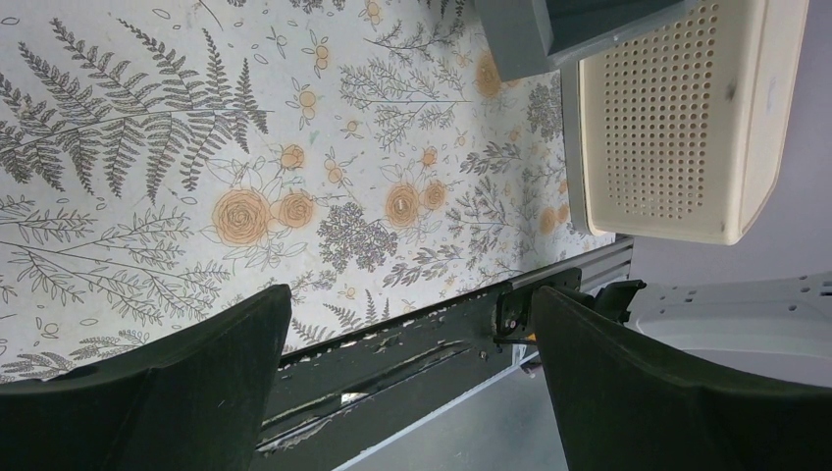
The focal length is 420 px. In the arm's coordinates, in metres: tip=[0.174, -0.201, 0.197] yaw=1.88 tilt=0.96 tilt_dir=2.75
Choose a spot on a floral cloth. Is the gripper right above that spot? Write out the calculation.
Floral cloth: at (252, 144)
Where the gripper would land: (225, 225)
Offset right in the image ≈ 0.021 m
Offset up in the image ≈ 0.054 m
Image right, in the arm's axes = (cos(yaw), sin(yaw)) = (cos(1.88), sin(1.88)) = (-0.304, 0.953)
Image up, in the arm's axes = (-sin(yaw), cos(yaw)) = (-0.953, -0.304)
Move = offset right · image right + offset up · image up = 0.021 · (-0.304, 0.953) + 0.054 · (-0.953, -0.304) = (-0.058, 0.004) m
New position = tip + move = (0.174, -0.201) + (-0.058, 0.004) = (0.116, -0.197) m
Length of the move = √((-0.058)² + 0.004²) = 0.058 m
Lined up (within 0.02 m)? 0.058 ≥ 0.02, so no
